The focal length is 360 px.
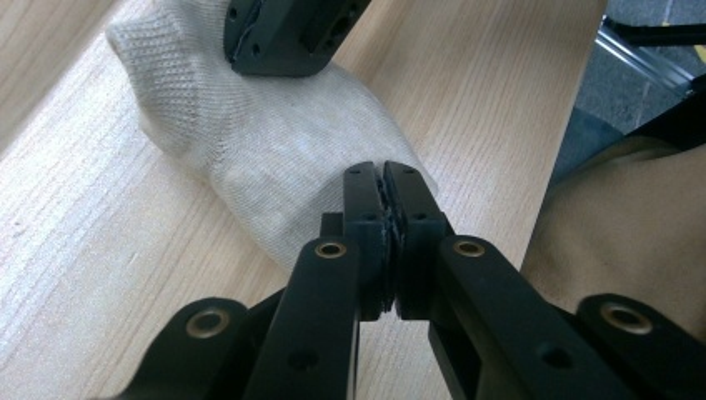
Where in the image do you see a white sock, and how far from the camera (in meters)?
[275,142], 0.088 meters

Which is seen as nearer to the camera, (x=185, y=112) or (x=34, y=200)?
(x=185, y=112)

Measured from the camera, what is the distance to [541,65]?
6.17 inches

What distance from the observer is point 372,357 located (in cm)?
12.0

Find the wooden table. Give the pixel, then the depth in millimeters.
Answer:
(75, 250), 105 millimeters

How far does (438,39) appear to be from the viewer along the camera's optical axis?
146 mm

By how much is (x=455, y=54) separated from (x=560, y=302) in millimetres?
116

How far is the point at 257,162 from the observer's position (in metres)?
0.086

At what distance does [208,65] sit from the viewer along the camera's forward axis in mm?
85

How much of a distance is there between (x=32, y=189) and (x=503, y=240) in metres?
0.157

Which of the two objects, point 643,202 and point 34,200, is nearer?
point 34,200

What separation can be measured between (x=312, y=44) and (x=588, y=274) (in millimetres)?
155

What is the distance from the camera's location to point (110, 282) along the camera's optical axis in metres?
0.106

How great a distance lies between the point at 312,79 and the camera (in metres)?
0.095

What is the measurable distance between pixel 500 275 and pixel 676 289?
161mm

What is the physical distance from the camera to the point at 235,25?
3.46 inches

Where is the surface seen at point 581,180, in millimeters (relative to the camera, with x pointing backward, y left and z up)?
(-188, -120, 10)

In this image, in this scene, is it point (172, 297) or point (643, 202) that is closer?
point (172, 297)

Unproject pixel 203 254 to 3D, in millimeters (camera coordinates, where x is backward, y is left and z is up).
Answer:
(-113, 47, -17)
